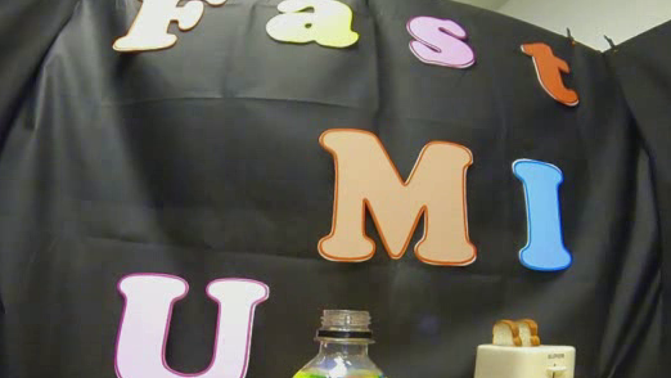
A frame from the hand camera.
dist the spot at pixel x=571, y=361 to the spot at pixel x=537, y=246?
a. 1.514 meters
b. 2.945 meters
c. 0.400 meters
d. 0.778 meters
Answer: c.
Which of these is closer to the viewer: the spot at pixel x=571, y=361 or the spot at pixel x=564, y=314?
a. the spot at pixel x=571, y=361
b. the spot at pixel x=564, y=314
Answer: a.
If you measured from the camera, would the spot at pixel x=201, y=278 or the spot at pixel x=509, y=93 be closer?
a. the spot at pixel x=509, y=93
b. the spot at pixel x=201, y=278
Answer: b.
